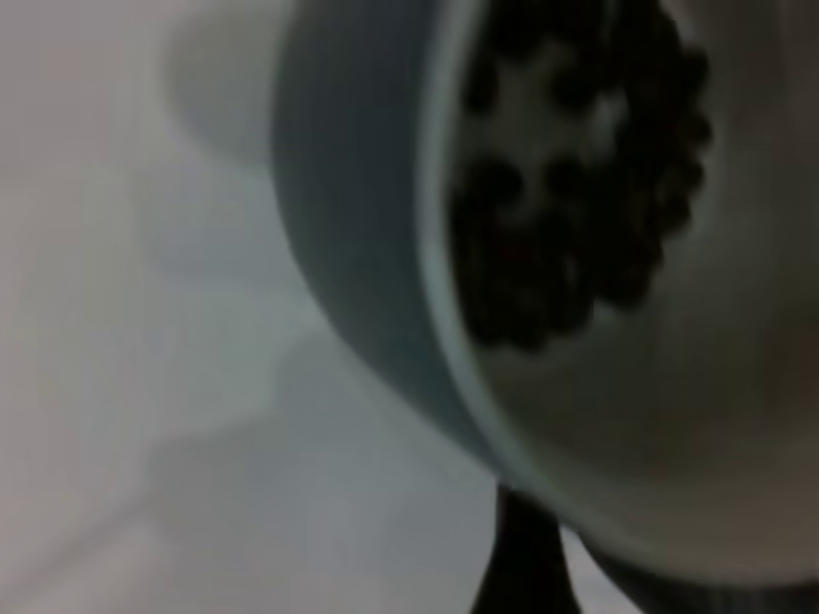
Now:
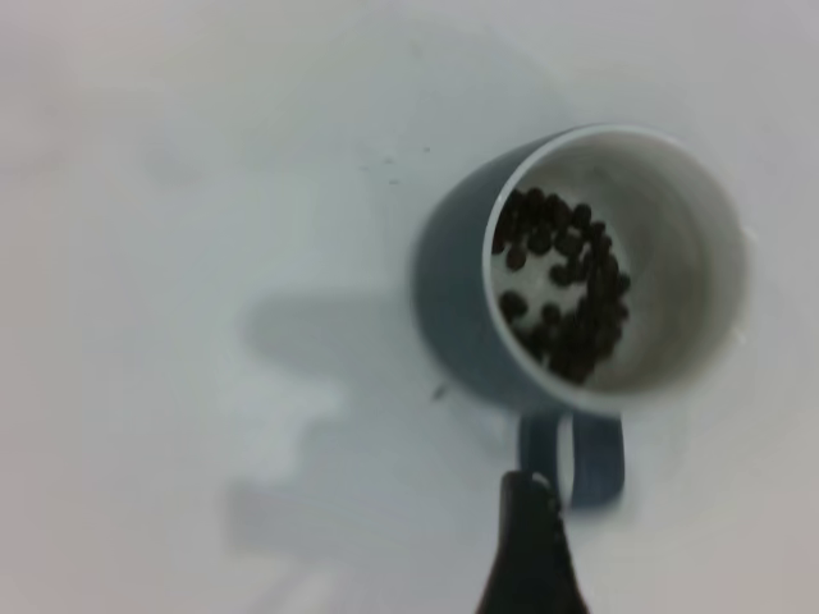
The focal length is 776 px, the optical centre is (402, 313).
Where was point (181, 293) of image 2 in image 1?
out of view
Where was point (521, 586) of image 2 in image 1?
on the gripper
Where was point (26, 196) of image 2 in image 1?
out of view
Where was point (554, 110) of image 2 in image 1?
out of view
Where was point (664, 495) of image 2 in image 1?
out of view
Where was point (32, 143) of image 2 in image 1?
out of view
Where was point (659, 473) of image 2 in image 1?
out of view
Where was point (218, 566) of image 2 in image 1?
out of view
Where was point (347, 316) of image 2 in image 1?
out of view
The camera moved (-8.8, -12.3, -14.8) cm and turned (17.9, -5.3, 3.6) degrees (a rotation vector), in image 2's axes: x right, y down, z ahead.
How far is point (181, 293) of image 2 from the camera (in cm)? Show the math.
In image 1: out of view, so can't triangulate
Depth ≈ 28.9 cm
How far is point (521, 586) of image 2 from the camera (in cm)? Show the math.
In image 1: it moves with the camera, so can't triangulate
Depth ≈ 9.3 cm
